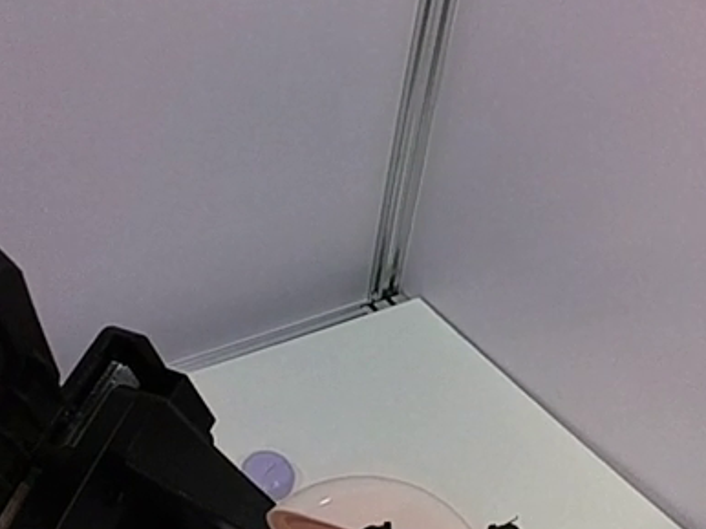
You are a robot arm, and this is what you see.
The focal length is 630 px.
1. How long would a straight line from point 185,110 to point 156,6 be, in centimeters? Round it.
11 cm
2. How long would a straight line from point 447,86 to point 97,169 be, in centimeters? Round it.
40 cm
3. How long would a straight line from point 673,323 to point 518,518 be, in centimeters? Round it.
24 cm
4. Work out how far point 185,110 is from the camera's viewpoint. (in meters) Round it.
0.59 m
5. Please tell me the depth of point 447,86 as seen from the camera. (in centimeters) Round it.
70 cm
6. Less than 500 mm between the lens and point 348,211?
No
